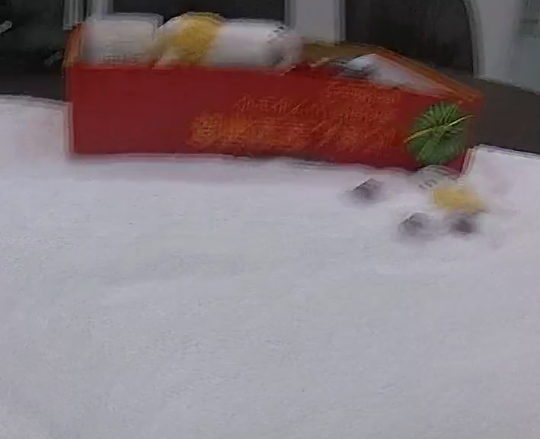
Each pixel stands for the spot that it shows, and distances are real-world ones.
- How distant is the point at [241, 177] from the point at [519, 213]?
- 22.0 cm
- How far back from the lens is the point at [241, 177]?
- 38.0 cm
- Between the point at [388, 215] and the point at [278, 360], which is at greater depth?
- the point at [388, 215]
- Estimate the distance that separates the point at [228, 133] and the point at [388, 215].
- 12.3 cm
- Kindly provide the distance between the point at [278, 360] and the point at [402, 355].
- 5.8 cm
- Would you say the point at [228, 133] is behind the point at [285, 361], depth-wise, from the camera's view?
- yes
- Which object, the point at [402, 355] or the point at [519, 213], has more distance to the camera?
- the point at [519, 213]
